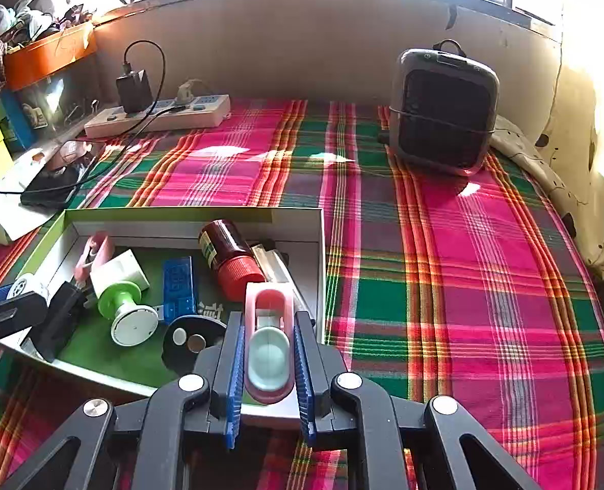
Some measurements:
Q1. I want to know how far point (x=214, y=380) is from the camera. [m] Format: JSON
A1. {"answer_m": 0.078}

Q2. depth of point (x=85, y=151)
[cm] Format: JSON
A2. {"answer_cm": 36.1}

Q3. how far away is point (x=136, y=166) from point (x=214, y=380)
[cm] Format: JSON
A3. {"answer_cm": 35.4}

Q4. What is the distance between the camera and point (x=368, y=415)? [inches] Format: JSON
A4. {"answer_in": 2.6}

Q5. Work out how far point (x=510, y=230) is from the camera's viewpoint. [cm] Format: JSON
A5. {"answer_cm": 26.9}

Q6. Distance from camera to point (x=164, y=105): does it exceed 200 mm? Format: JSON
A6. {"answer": true}

